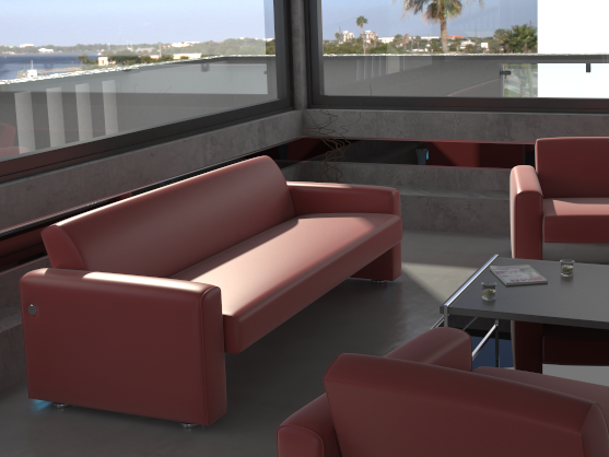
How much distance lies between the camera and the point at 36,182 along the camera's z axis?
5758 mm

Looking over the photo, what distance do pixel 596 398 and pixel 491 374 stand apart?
16.8 inches

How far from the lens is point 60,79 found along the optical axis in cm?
610

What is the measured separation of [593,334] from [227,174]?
245 cm

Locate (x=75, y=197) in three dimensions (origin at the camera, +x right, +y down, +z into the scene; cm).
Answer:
(-140, -20, 609)

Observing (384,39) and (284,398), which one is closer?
(284,398)

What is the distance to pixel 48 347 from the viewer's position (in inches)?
189

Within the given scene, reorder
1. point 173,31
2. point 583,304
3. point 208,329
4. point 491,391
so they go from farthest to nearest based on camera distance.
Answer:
point 173,31, point 583,304, point 208,329, point 491,391

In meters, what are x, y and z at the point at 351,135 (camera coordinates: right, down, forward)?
(0.43, -0.84, 8.72)

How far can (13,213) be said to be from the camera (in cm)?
561

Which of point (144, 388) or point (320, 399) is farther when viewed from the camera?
point (144, 388)

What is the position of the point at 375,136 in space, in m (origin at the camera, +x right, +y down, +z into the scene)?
(0.64, -0.83, 8.63)

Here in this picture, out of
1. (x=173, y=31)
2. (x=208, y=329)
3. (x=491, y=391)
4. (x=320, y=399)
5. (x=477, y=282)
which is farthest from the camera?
(x=173, y=31)

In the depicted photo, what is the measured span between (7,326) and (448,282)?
115 inches

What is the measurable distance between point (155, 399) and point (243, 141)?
12.0 feet

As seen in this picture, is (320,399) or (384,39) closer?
(320,399)

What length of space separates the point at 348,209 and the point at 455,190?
1929 mm

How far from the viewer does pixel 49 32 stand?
597 centimetres

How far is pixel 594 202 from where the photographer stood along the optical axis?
6601 mm

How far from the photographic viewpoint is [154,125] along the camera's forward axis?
7.04m

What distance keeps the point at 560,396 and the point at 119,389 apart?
104 inches

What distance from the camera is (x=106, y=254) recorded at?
501 cm

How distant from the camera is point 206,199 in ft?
19.3
